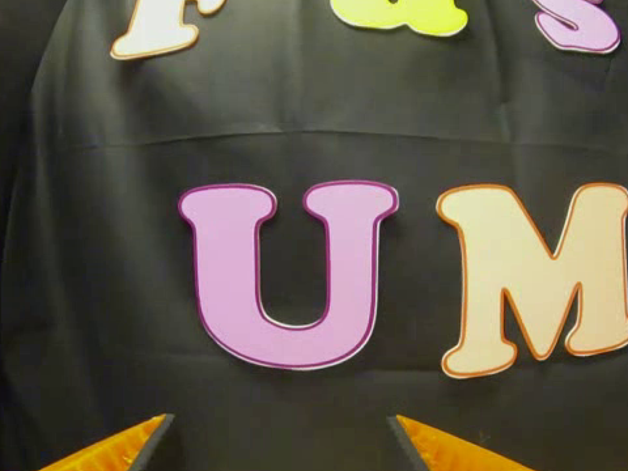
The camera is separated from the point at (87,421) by 23.7 inches.
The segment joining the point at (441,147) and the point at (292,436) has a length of 20.7 inches.
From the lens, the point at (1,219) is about 21.8 inches away.
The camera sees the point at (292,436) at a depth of 22.2 inches.
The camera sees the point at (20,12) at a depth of 19.6 inches.
